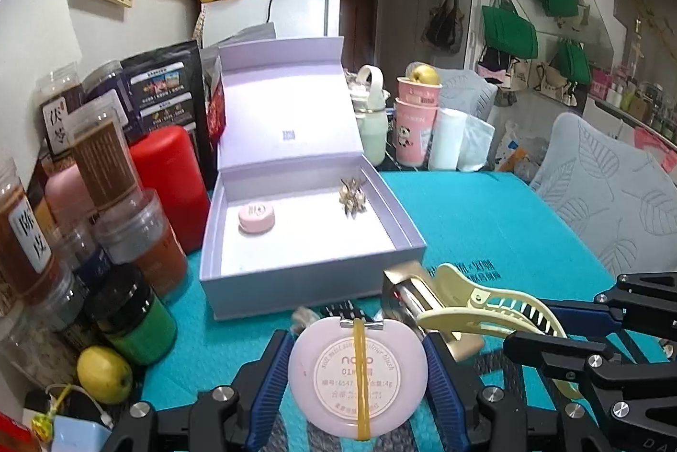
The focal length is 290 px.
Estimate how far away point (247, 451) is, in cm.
6.2
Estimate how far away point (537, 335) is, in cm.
11.6
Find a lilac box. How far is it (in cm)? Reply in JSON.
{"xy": [290, 140], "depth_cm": 41.3}
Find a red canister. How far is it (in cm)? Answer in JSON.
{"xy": [165, 162], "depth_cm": 26.5}
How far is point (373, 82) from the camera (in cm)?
42.9
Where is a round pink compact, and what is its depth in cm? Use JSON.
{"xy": [255, 216], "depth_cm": 36.1}
